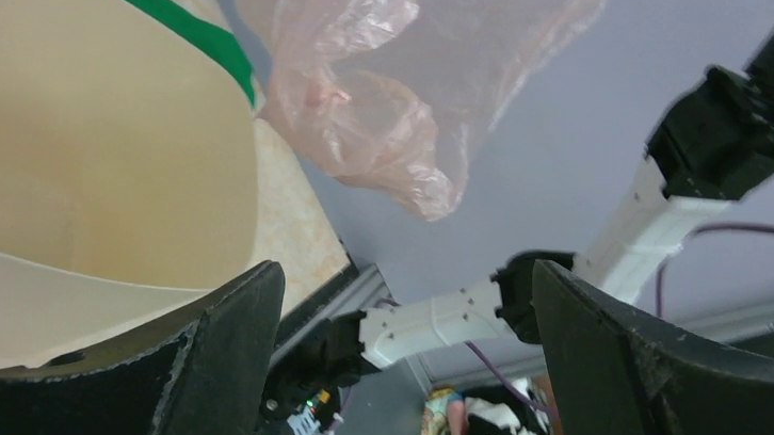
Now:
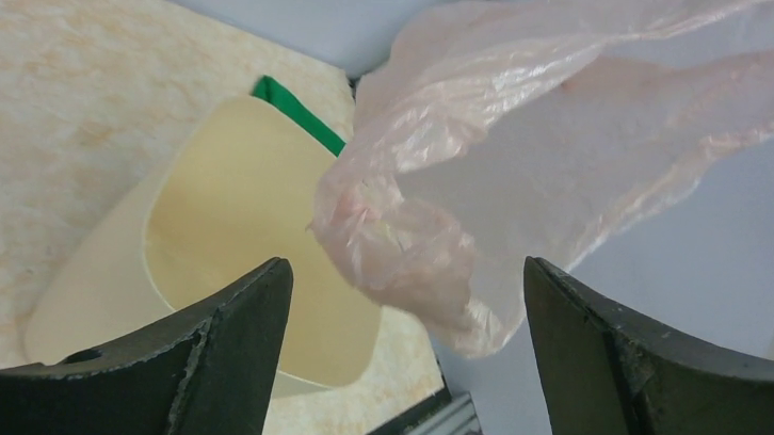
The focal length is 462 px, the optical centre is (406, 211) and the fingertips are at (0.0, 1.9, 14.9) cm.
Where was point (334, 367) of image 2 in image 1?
[212, 269]
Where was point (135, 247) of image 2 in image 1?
out of view
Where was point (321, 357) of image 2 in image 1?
[199, 262]
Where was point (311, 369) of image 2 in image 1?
[187, 276]
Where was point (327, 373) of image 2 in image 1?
[205, 277]
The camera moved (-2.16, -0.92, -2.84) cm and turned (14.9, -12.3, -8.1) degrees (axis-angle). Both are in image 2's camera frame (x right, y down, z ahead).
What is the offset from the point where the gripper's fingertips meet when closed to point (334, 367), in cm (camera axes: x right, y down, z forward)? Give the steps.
Same point in image 1: (212, 269)
Lens distortion: small
With the camera's turn undone = (212, 269) rotated by (-14.9, 12.3, 8.1) degrees = (298, 368)
Parallax in x = 298 - 334 = -36 px
Pixels from centre = 298 - 406 = -108 px
Depth = (focal length * move right - pixels from centre * move ahead) / parallax = (462 * (-2.16) - (-108) * (-2.84)) / (-36) = (-997.92 - 306.72) / (-36) = -1304.64 / (-36) = 36.2 cm
Right of the camera = (x - centre x) * depth / focal length = (334 - 406) * 36.2 / 462 = -5.6 cm
Down from the camera = (y - centre y) * depth / focal length = (367 - 211) * 36.2 / 462 = 12.2 cm
Offset = (right, down, depth) - fingertips = (-5.6, 12.2, 36.2) - (0.0, 1.9, 14.9) = (-5.6, 10.3, 21.3) cm
Between the fingers? no
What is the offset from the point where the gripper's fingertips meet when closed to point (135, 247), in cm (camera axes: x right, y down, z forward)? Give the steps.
Same point in image 1: out of view, so can't triangulate
Depth: about 27.8 cm
Right of the camera = (x - centre x) * depth / focal length = (135 - 406) * 27.8 / 462 = -16.3 cm
Down from the camera = (y - centre y) * depth / focal length = (247 - 211) * 27.8 / 462 = 2.2 cm
Offset = (right, down, depth) - fingertips = (-16.3, 2.2, 27.8) - (0.0, 1.9, 14.9) = (-16.3, 0.3, 12.9) cm
Between the fingers? no
